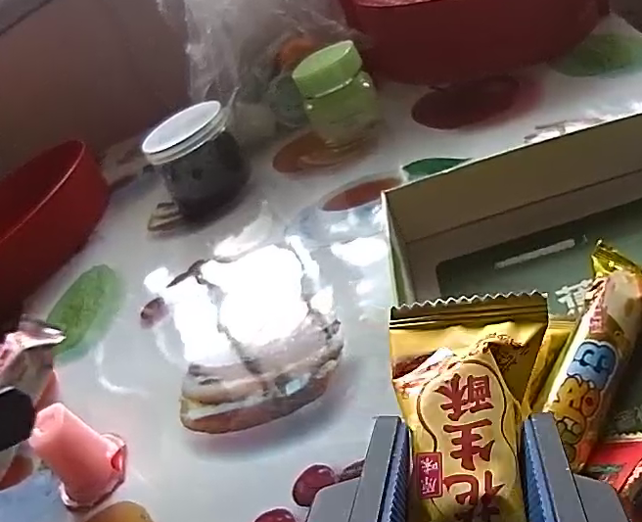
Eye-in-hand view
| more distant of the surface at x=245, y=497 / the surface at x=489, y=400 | surface at x=245, y=497 |
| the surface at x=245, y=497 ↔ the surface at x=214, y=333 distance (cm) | 11.3 |
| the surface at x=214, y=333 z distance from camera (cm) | 33.6 |
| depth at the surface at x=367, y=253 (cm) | 33.1 |
